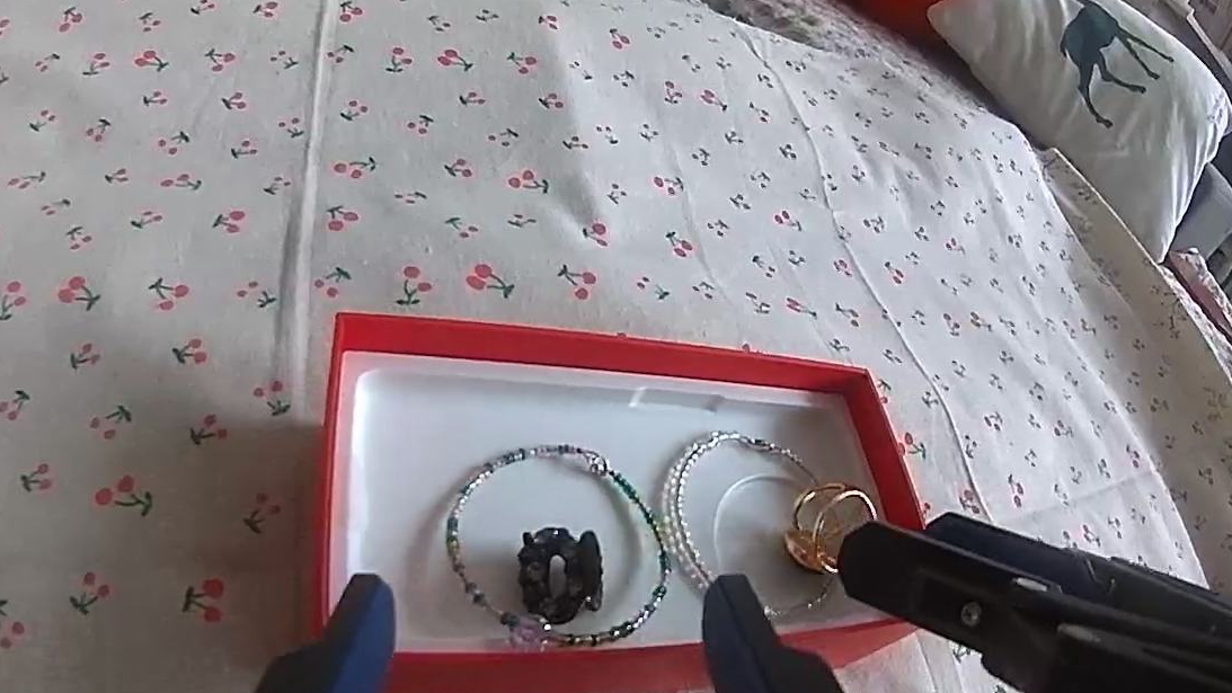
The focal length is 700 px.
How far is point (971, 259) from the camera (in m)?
0.413
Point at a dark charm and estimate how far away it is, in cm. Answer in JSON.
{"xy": [558, 566], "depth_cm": 16.8}
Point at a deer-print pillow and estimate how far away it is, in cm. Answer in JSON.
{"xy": [1096, 82], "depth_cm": 53.2}
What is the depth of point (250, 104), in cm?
28.1
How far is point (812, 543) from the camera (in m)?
0.194
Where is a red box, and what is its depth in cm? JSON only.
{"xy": [426, 677], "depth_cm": 14.7}
